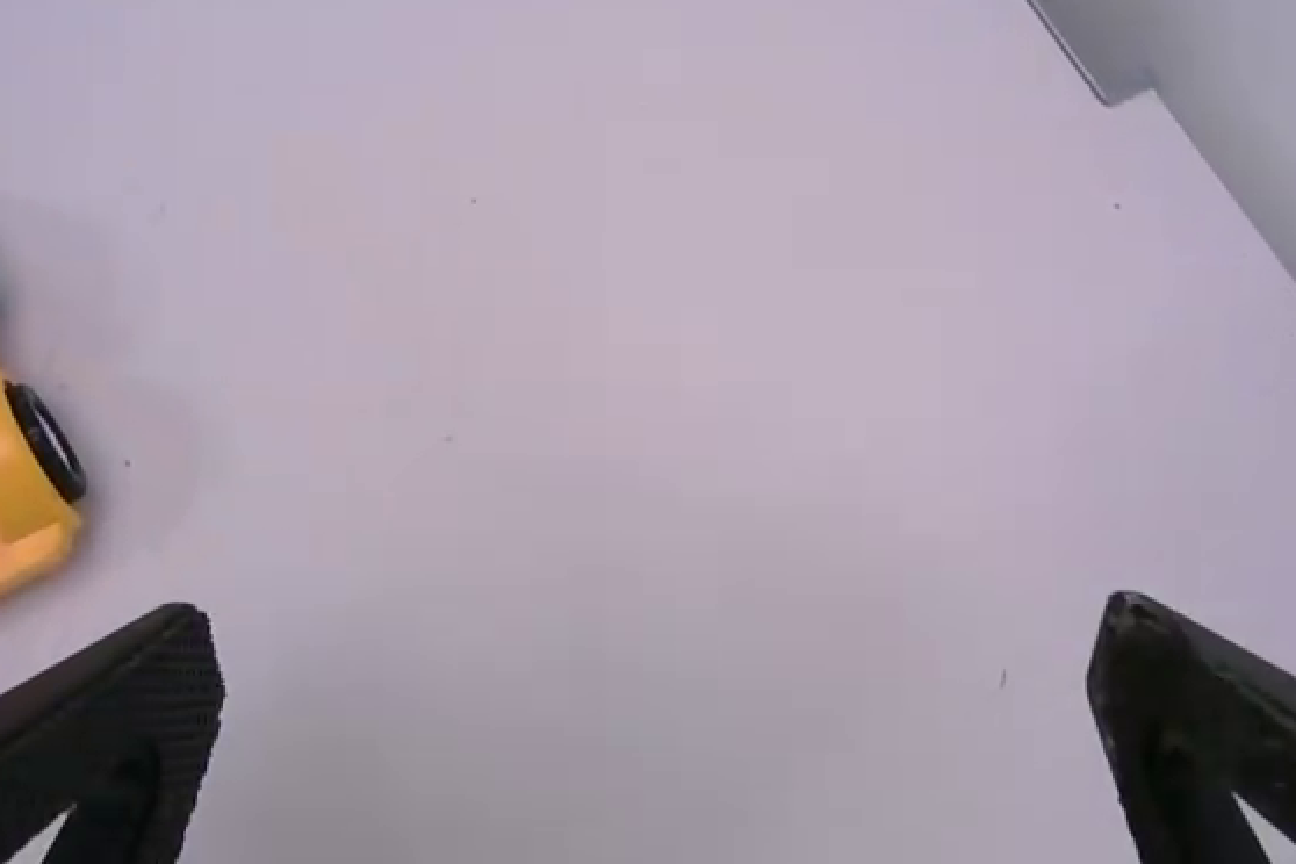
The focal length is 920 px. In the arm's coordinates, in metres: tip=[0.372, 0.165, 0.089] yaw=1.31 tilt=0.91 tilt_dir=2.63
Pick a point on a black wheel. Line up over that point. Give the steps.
Black wheel: at (47, 440)
Going straight down, the gripper lands at: (483, 692)
Offset right in the picture ≈ -0.093 m
Offset up in the picture ≈ 0.046 m
Picture right, in the arm's axes = (cos(yaw), sin(yaw)) = (cos(1.31), sin(1.31)) = (0.258, 0.966)
Picture up, in the arm's axes = (-sin(yaw), cos(yaw)) = (-0.966, 0.258)
Move = offset right × picture right + offset up × picture up = -0.093 × (0.258, 0.966) + 0.046 × (-0.966, 0.258) = (-0.068, -0.078) m
Target = tip + move = (0.372, 0.165) + (-0.068, -0.078) = (0.304, 0.087) m
Length of the move = √((-0.068)² + (-0.078)²) = 0.103 m
Lined up already (within 0.02 m)? 0.103 ≥ 0.02, so no
